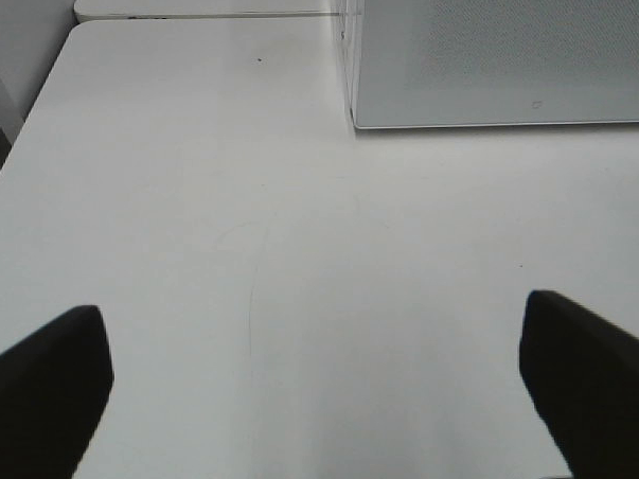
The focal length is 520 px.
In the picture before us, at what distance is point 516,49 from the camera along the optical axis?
465 mm

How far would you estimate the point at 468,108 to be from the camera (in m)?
0.515

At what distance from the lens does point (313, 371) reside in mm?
382

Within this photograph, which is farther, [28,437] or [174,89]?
[174,89]

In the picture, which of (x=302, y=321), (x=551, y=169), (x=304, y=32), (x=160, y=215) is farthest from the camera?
(x=304, y=32)

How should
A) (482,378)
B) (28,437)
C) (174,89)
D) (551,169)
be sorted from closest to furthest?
(28,437)
(482,378)
(551,169)
(174,89)

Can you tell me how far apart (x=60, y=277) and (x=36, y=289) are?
0.065ft

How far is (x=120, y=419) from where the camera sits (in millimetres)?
360

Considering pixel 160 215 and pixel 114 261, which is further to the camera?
pixel 160 215

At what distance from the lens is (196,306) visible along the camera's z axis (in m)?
0.415

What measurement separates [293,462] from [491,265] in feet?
0.735

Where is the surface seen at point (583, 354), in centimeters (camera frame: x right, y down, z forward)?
(4.9, 2.1, 9.9)

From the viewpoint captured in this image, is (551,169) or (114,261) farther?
(551,169)

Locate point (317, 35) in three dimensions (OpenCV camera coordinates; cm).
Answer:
(-0.3, -26.1, 66.3)

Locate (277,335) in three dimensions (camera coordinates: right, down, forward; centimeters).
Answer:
(-3.2, 7.3, 40.0)

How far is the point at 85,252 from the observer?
44.7 cm

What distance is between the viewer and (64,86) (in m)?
0.593

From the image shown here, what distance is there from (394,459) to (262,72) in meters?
0.446

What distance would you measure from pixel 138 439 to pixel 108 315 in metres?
0.102

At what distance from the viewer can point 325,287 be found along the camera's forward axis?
1.402 ft

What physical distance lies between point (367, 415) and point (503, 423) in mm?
92

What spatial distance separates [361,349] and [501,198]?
0.206 meters

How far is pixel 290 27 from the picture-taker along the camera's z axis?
0.676 meters
